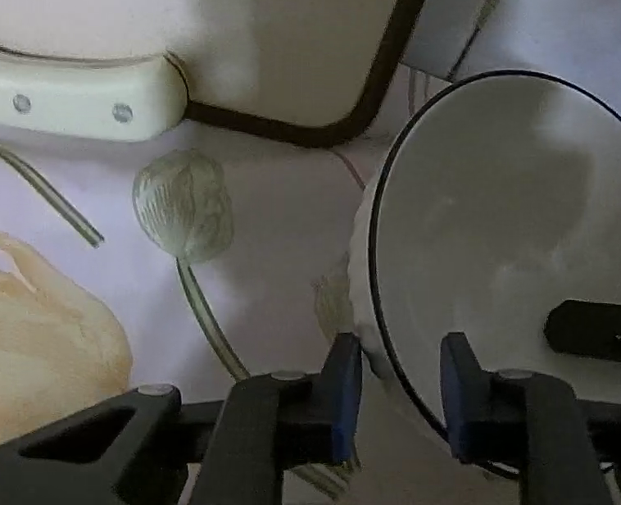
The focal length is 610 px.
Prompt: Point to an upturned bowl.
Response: not visible

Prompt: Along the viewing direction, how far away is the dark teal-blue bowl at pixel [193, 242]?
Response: can't see any dark teal-blue bowl

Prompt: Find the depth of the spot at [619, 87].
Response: 26.4 centimeters

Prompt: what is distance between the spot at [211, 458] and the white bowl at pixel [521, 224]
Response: 13.1 centimeters

